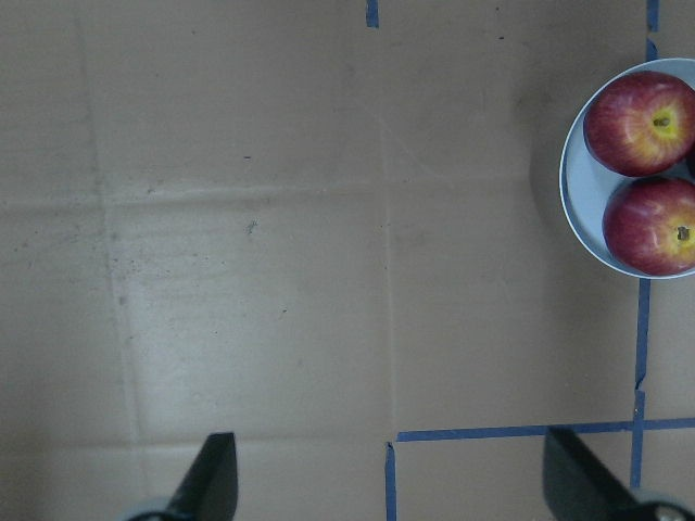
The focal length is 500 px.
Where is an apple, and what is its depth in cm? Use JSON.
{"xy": [641, 119], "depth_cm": 36.6}
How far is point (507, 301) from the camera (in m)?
0.459
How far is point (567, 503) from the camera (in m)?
0.129
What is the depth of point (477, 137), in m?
0.437
